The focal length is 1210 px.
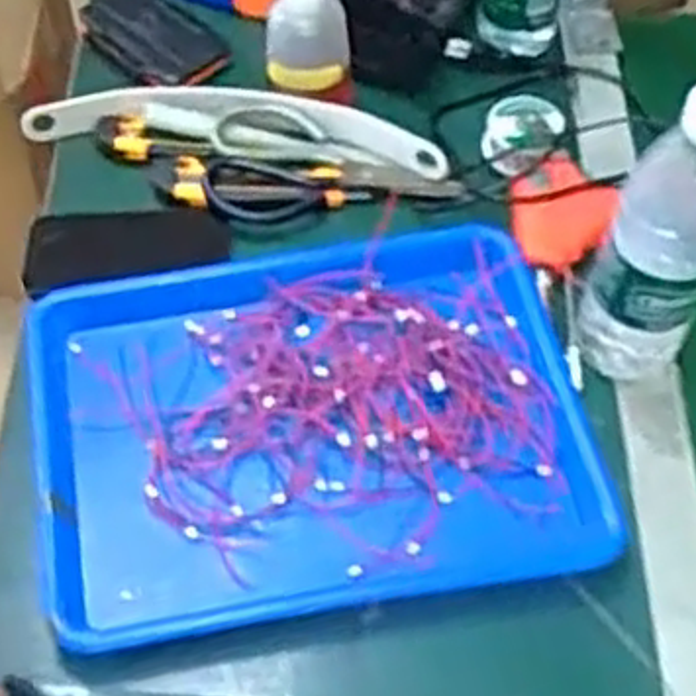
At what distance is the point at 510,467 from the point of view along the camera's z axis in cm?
75.0

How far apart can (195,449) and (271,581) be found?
0.10m

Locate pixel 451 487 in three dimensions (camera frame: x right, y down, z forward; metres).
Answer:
(0.062, 0.083, 0.747)

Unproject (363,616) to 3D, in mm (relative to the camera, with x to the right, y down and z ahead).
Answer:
(8, 152, 704)

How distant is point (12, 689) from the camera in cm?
38.2

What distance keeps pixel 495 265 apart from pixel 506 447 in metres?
0.13

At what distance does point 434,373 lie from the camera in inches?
30.25

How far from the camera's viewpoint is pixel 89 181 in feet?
2.91

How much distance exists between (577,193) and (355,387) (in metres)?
0.21

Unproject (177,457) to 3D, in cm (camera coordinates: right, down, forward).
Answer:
(-10.5, 6.8, 74.8)

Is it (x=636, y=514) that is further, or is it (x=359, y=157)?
(x=359, y=157)

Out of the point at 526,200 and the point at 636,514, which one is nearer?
the point at 636,514

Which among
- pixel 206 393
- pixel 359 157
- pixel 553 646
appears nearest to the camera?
pixel 553 646

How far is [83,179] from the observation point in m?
0.89

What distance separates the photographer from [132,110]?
2.936 feet

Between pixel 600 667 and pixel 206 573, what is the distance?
8.82 inches

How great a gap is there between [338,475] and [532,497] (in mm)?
116

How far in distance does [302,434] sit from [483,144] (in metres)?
0.27

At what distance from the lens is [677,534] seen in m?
0.73

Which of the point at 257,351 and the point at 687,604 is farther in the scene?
the point at 257,351

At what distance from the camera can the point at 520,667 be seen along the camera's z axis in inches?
27.07

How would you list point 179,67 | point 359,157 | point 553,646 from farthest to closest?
1. point 179,67
2. point 359,157
3. point 553,646

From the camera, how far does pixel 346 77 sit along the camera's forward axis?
2.916 ft
